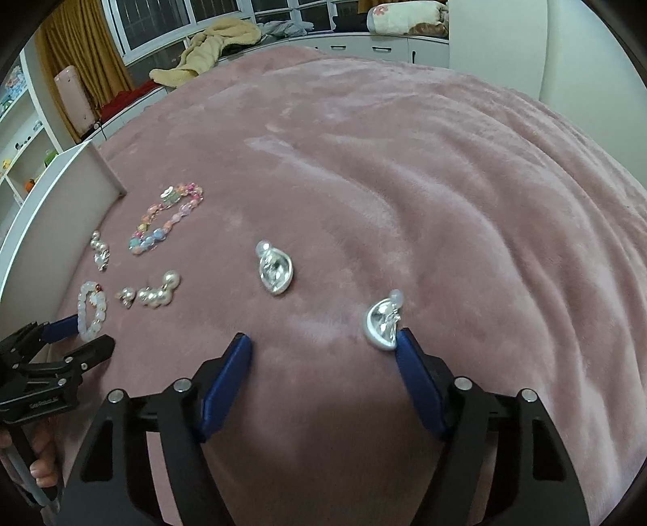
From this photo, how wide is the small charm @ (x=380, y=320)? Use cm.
1.6 cm

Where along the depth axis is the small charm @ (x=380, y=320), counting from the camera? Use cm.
11.1 cm

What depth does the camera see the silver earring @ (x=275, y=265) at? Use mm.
133 mm

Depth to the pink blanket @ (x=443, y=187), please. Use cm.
14.5 cm

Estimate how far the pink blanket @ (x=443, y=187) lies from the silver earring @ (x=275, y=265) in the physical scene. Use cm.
11.8 cm

